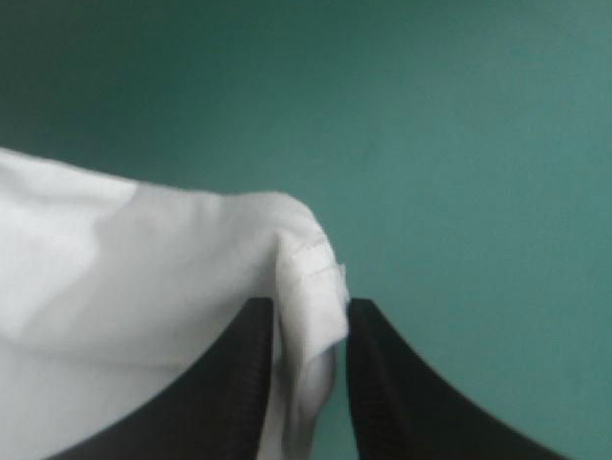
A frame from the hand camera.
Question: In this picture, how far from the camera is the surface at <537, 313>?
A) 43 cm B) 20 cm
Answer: B)

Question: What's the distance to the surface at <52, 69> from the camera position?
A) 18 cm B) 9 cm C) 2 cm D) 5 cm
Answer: A)

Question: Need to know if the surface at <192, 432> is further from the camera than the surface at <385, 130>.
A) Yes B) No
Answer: B)

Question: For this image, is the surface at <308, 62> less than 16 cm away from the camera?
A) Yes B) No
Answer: B)

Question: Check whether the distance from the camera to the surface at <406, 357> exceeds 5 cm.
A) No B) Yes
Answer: B)

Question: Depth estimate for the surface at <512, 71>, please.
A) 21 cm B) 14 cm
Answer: A)

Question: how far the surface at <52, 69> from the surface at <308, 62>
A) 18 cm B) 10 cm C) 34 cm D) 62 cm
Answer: B)

